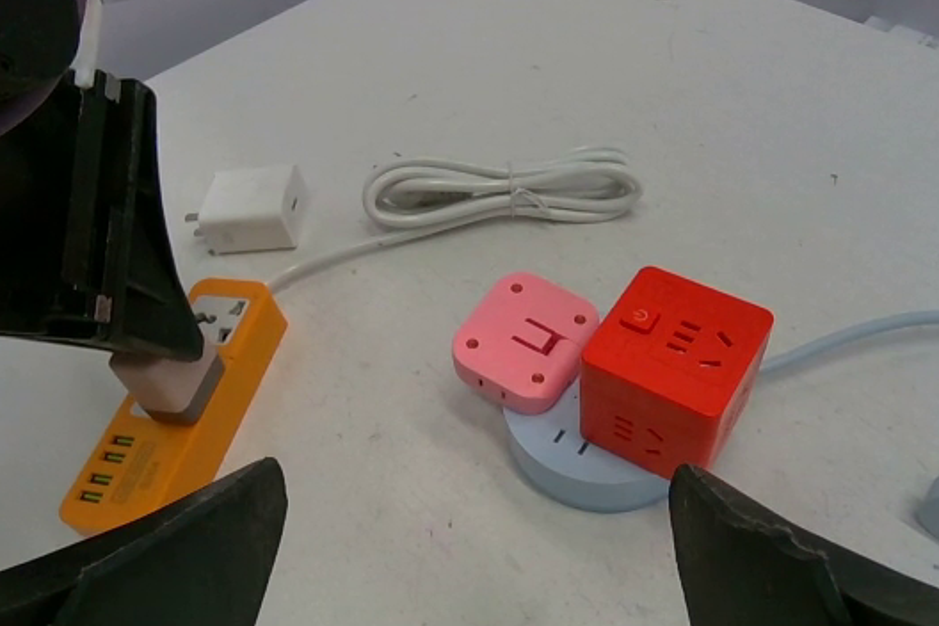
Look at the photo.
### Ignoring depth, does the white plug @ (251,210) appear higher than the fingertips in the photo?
yes

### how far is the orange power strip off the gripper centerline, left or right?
left by 0.169 m

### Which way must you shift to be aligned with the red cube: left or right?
right

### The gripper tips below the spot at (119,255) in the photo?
yes

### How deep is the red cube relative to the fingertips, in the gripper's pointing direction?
~0.098 m

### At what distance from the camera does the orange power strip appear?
~0.337 m

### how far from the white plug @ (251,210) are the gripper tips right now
~0.355 m

